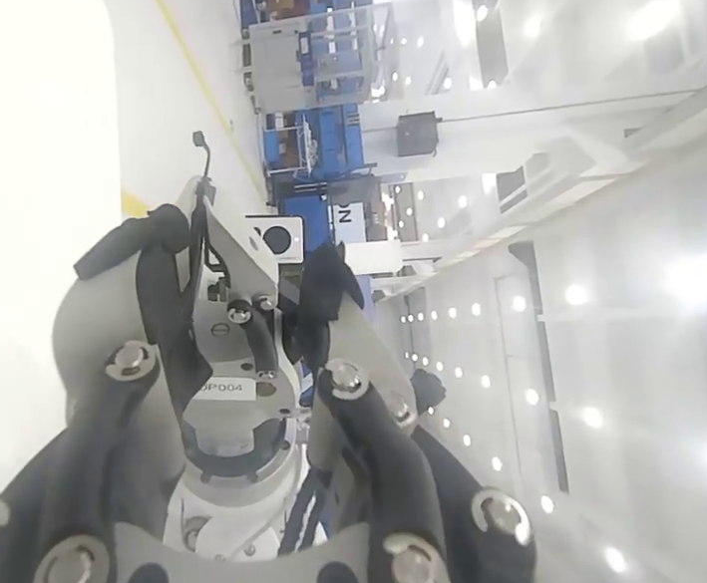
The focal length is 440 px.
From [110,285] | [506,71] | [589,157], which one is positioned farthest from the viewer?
[506,71]

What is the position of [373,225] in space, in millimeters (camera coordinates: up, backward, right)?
(1036, -7006, 220)

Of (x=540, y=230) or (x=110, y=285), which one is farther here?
(x=540, y=230)

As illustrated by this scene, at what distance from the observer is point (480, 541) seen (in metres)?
0.074

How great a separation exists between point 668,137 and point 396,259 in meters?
3.267

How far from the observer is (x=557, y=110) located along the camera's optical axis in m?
5.706

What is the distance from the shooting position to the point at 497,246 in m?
7.132

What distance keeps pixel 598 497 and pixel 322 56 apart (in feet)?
19.058

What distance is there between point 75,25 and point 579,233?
20.425 feet

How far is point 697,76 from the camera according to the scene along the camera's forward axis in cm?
479.1

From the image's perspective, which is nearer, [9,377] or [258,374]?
[258,374]

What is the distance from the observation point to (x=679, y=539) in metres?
4.896

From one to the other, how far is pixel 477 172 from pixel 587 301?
204.0cm

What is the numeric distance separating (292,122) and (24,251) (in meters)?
5.939

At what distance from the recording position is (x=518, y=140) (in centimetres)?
598.2

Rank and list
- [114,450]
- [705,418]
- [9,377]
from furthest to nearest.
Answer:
1. [705,418]
2. [9,377]
3. [114,450]

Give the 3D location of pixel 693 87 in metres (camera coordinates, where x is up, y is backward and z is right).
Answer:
(1.928, -4.859, 3.031)

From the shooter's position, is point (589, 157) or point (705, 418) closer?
point (705, 418)

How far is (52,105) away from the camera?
40.1 cm

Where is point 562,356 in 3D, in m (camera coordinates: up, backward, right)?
(-0.744, -6.090, 2.376)

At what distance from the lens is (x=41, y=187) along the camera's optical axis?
0.378 metres

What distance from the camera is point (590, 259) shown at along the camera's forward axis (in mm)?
5796

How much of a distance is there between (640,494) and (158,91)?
572.7 cm
